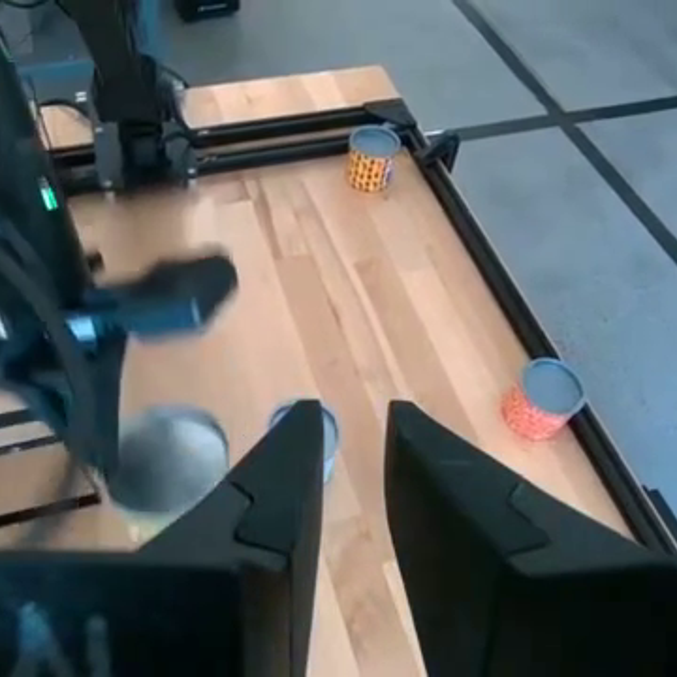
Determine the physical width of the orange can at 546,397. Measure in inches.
2.2
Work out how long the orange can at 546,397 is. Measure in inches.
3.3
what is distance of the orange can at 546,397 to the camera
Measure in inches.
23.1
